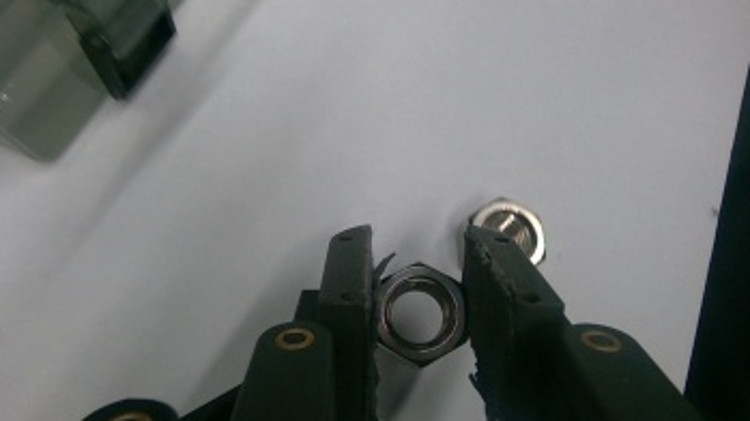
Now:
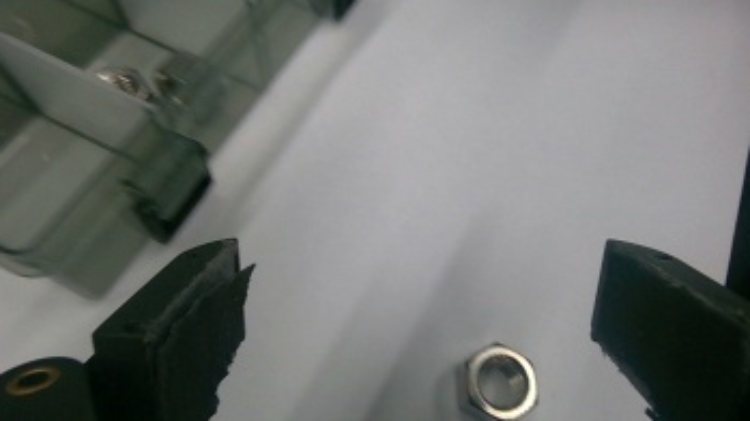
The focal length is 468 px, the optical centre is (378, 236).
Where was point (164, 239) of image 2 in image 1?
[122, 95]
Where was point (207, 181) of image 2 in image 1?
[169, 30]
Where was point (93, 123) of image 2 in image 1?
out of view
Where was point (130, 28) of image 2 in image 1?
out of view
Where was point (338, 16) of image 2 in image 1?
out of view
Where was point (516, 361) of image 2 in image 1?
[523, 217]
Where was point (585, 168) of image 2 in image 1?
[590, 30]
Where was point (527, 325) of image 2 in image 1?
[530, 189]
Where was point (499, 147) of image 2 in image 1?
[497, 6]
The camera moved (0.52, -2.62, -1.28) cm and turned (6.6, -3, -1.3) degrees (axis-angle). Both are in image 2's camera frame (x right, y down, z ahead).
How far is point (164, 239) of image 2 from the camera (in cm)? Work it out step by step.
Same point in image 1: (122, 95)
Lens distortion: small
Without the rotation = (122, 95) rotated by (-6.6, 3, 1.3) degrees = (162, 150)
Shift in y = 150 - 239 = -89 px
Pixels from centre = 150 - 236 = -86 px
Depth = (focal length · move down - pixels from centre · move ahead) / shift = (468 · (-2.62) - (-86) · (-1.28)) / (-89) = (-1226.16 - 110.08) / (-89) = -1336.24 / (-89) = 15.0 cm
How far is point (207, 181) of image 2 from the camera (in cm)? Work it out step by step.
Same point in image 1: (169, 30)
Lens distortion: small
Without the rotation = (169, 30) rotated by (-6.6, 3, 1.3) degrees = (210, 91)
Shift in y = 91 - 181 = -90 px
Pixels from centre = 91 - 236 = -145 px
Depth = (focal length · move down - pixels from centre · move ahead) / shift = (468 · (-2.62) - (-145) · (-1.28)) / (-90) = (-1226.16 - 185.6) / (-90) = -1411.76 / (-90) = 15.7 cm
